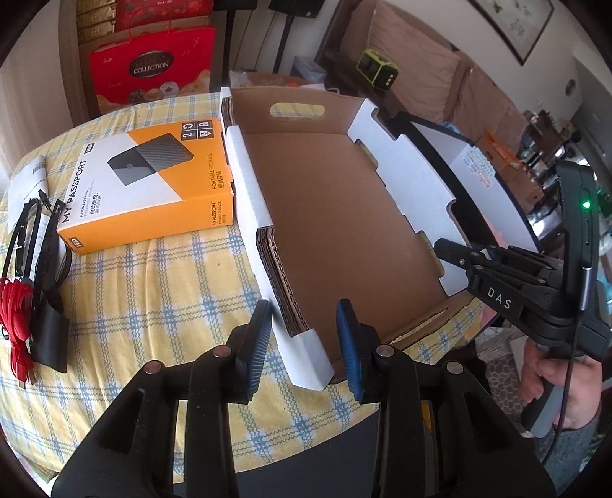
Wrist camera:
[request] How far is the orange box seen at (x=152, y=183) located from the empty cardboard tray seen at (x=344, y=214)? I need it in m.
[reply] 0.166
[request] How far is the table seen at (x=161, y=291) located from the spot at pixel (x=420, y=269)? I need it in m.
[reply] 0.227
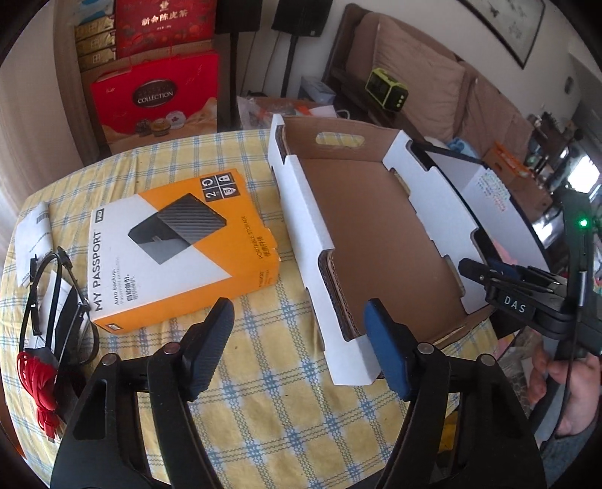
[request] How far is the spot at pixel (x=386, y=296) located from the orange hard-drive box seen at (x=180, y=248)? I need it in m.
[reply] 0.174
[request] How far is the counter seen at (x=263, y=406) located from the cardboard tray seen at (x=376, y=233)? I need it in m.
[reply] 0.194
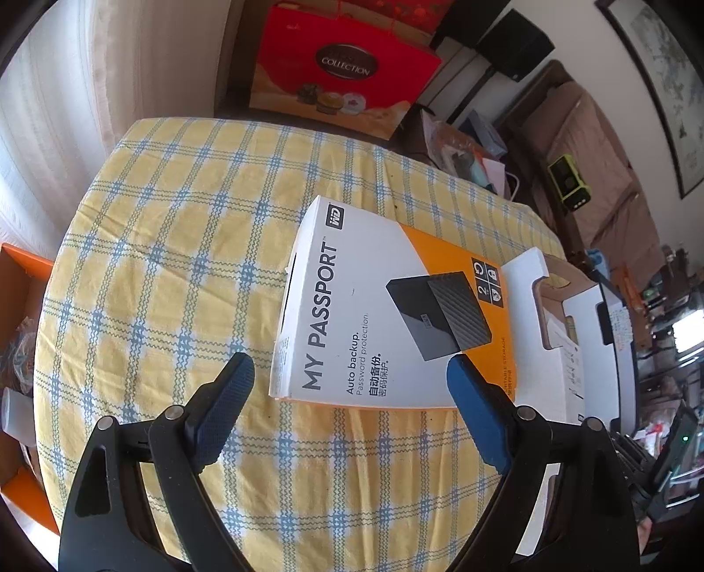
[request] How far is the hard-drive box seen at (x=387, y=312) located from the spot at pixel (x=365, y=464)? I need it in m.
[reply] 0.090
[request] How far is the spot at pixel (x=390, y=214) located from the spot at pixel (x=155, y=220)? I need it in m.
[reply] 0.172
